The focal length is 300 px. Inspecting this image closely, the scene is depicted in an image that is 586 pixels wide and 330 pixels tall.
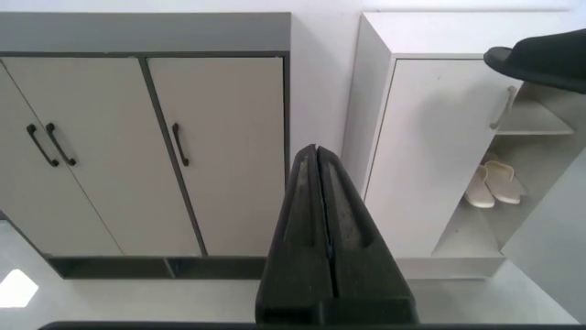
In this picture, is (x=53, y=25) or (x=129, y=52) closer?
(x=129, y=52)

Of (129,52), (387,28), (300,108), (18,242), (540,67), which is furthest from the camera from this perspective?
(18,242)

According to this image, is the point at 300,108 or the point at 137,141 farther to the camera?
the point at 300,108

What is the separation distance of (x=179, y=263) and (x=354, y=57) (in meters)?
0.823

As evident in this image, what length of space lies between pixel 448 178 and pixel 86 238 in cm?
98.7

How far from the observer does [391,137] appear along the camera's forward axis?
63.4cm

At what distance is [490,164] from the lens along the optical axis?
864 millimetres

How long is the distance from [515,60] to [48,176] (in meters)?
0.919

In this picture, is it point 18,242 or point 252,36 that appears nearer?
point 252,36

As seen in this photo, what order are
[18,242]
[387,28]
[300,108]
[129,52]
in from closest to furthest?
[129,52], [387,28], [300,108], [18,242]

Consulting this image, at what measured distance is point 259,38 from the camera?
567mm

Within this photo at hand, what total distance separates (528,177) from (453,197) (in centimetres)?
25.5

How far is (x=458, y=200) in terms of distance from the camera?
759 millimetres

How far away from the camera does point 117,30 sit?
61.4 cm

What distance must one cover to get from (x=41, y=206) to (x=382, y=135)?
868mm

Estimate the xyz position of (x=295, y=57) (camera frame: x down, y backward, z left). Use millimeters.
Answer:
(-296, -797, -14)

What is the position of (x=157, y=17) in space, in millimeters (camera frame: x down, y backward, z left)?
(-343, -684, 299)

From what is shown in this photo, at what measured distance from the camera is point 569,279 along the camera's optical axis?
0.747 meters

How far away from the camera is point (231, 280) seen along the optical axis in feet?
3.316

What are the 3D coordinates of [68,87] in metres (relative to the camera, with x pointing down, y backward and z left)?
(-0.154, -0.568, 0.416)

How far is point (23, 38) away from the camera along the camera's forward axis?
0.579m

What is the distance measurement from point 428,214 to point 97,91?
81.4cm

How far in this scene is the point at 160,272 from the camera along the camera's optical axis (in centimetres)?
99.0
